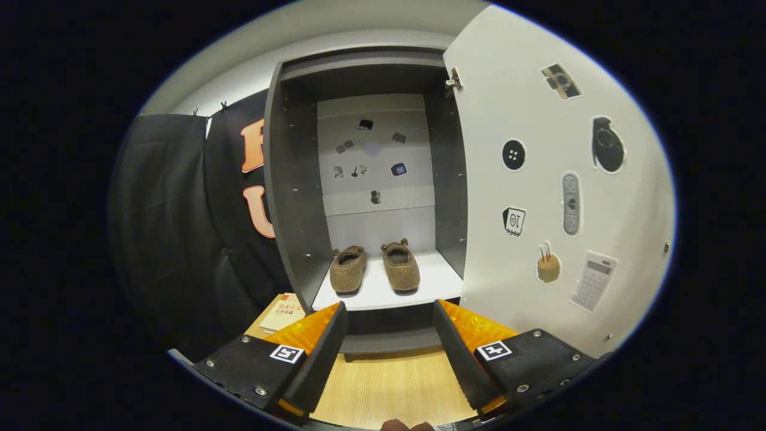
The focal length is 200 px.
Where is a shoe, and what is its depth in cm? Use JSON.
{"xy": [403, 271], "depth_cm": 39.1}
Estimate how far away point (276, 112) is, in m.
0.247
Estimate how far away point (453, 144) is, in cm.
37.6
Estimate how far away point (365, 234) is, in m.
0.606
